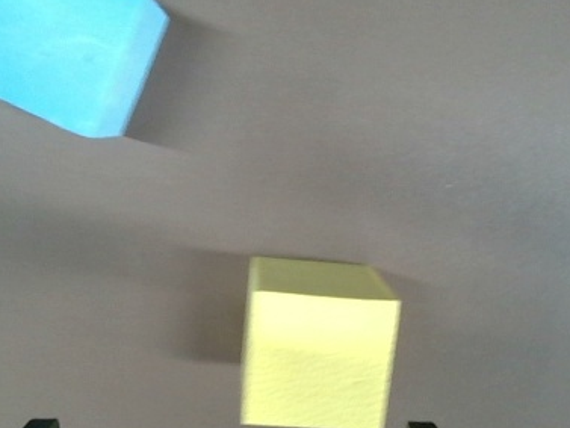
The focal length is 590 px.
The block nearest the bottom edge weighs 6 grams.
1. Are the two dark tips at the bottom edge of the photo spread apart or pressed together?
They are spread apart.
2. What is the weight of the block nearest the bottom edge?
It weighs 6 grams.
3. The spot at <351, 412>: less than 4 inches from camera?
no
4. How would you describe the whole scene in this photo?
A light blue block and a yellow block sit apart on a plain grey surface. The blue one is cut off at the top left, and the yellow one is near the bottom centre. Two small dark tips, likely the gripper's, show at the bottom edge.
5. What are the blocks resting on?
The blocks are resting on a plain grey surface.
